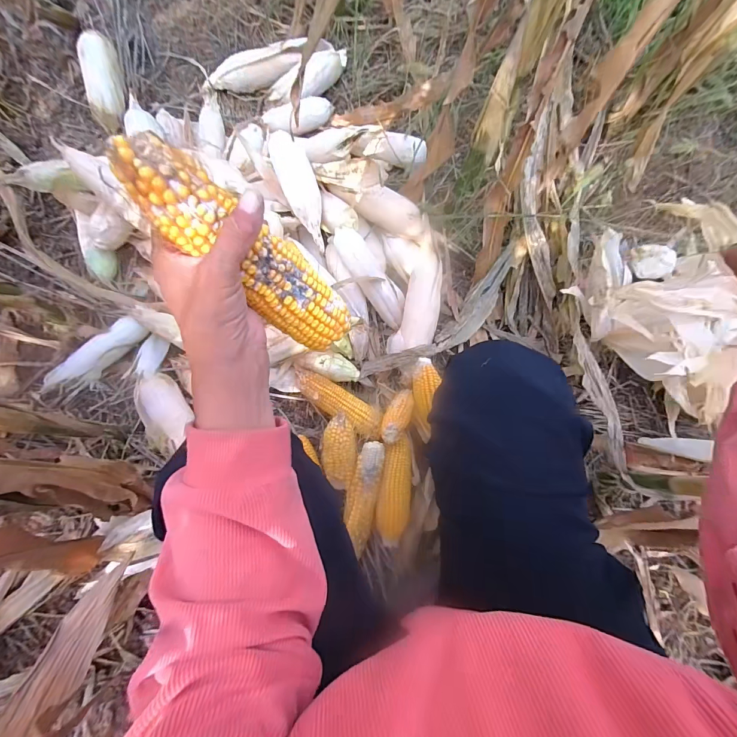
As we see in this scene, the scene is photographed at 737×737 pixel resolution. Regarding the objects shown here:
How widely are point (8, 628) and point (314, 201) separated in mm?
848

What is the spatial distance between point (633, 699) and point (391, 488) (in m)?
0.461

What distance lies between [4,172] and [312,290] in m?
0.866

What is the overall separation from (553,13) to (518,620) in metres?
0.615

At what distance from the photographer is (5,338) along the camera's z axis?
65.0cm

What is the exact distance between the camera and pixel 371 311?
71.4cm

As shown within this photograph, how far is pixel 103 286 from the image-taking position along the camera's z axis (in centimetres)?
68.9

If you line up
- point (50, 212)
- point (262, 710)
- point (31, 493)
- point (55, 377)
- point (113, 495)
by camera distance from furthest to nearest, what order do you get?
point (50, 212)
point (55, 377)
point (113, 495)
point (31, 493)
point (262, 710)

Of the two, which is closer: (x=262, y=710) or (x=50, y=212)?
(x=262, y=710)

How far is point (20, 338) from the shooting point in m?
0.668

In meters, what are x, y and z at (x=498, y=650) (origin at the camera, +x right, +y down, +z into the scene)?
(0.076, 0.165, 0.203)

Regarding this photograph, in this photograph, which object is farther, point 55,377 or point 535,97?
point 55,377

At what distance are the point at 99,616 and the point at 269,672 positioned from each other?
0.209 metres

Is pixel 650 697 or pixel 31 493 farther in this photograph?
pixel 31 493

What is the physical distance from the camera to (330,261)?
2.265ft

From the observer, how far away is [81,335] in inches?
26.08

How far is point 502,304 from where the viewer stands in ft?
2.389

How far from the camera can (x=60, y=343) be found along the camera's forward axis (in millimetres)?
647

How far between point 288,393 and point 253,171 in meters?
0.443

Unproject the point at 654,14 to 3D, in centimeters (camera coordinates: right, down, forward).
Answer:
(29.0, -35.9, 35.1)

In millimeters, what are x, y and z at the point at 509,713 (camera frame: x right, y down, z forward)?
(70, 170, 170)

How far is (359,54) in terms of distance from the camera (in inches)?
30.61

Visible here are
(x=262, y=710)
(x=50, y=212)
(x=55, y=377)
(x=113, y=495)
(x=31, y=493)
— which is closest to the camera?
(x=262, y=710)
